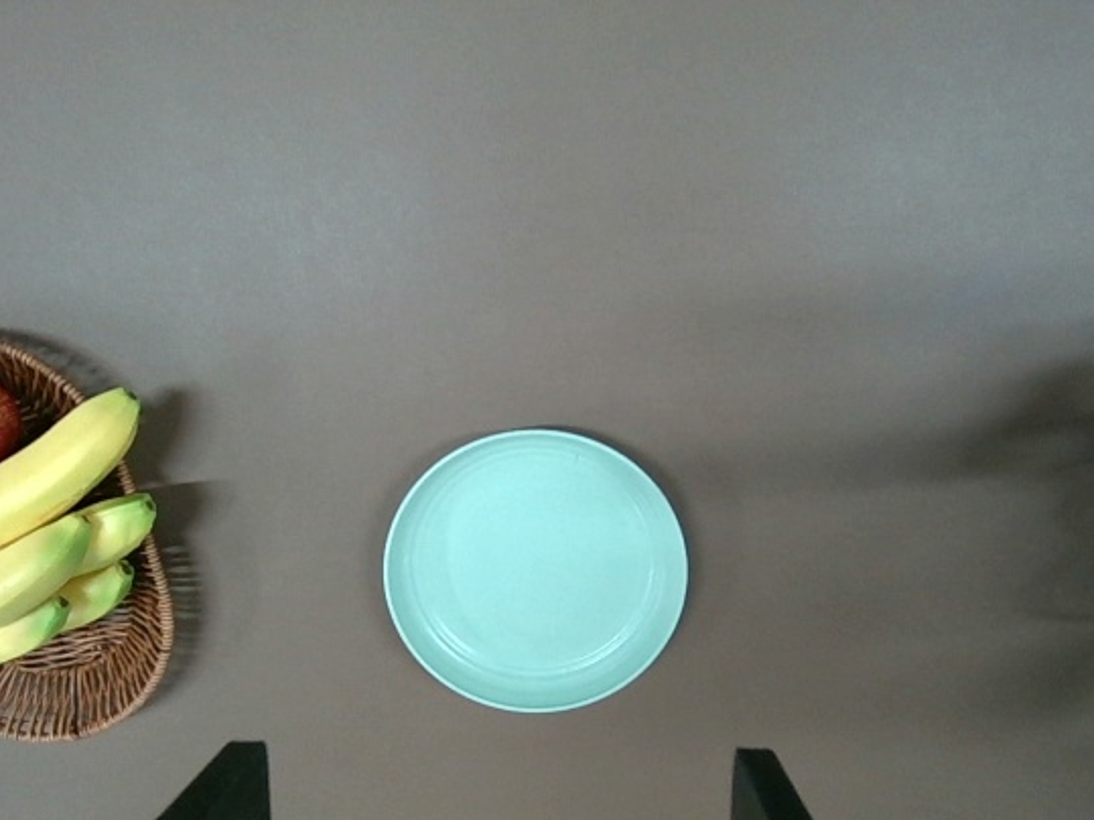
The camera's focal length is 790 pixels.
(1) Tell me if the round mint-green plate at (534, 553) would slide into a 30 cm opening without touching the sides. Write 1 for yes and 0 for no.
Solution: 1
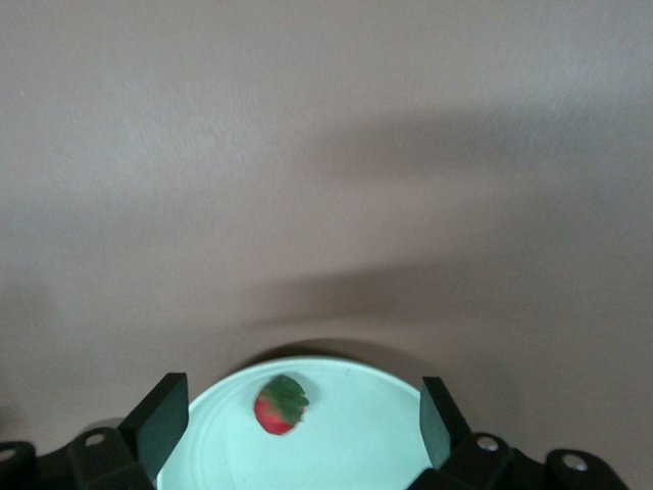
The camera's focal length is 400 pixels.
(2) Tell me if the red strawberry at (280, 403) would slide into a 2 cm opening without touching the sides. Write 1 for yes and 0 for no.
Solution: 0
